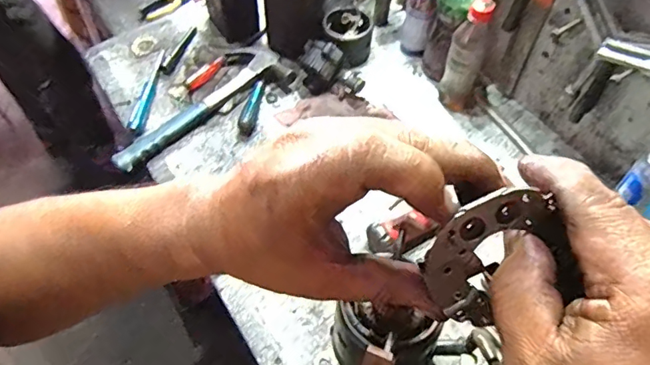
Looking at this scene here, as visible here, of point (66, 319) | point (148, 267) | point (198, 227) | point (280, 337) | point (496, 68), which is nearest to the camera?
point (198, 227)

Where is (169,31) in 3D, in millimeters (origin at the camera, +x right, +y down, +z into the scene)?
(-310, -298, 959)

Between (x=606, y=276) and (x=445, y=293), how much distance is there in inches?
2.59

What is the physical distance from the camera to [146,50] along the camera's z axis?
92.9 centimetres

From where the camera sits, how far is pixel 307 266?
0.239 meters

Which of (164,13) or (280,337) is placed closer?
(280,337)

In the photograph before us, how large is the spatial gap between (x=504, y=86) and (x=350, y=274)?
727mm

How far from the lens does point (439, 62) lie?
0.861 meters

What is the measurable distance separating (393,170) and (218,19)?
33.81 inches

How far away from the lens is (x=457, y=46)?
0.771 meters

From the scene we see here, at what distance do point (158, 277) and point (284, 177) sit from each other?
13.9 centimetres

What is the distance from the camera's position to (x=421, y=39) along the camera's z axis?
891 mm

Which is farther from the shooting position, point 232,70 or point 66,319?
point 232,70

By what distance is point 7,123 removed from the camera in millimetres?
1736

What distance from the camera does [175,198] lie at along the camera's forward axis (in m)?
0.281

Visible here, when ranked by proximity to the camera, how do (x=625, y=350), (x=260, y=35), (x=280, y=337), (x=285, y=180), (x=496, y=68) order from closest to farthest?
1. (x=625, y=350)
2. (x=285, y=180)
3. (x=280, y=337)
4. (x=496, y=68)
5. (x=260, y=35)

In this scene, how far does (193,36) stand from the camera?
0.946m

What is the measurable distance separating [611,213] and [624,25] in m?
0.553

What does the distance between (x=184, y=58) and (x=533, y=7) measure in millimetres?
584

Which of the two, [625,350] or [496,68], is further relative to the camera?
[496,68]

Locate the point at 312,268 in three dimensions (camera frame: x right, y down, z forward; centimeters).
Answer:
(-0.7, 4.1, 23.9)

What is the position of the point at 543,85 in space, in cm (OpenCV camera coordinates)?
(33.3, -15.1, 81.0)

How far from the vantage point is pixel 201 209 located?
26.9cm
